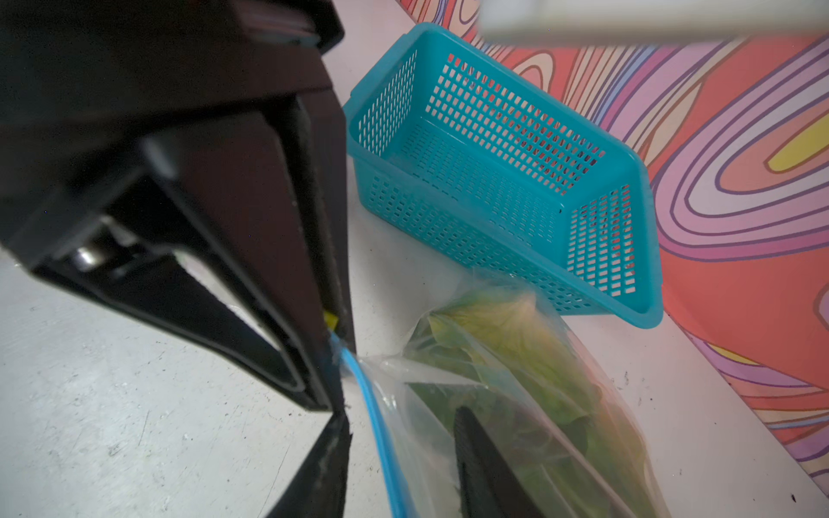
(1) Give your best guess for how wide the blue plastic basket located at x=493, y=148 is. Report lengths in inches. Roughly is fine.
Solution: 10 inches.
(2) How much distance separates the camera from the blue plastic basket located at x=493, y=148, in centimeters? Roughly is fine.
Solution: 45 centimeters.
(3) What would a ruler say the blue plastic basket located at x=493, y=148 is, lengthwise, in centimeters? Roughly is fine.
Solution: 36 centimeters.
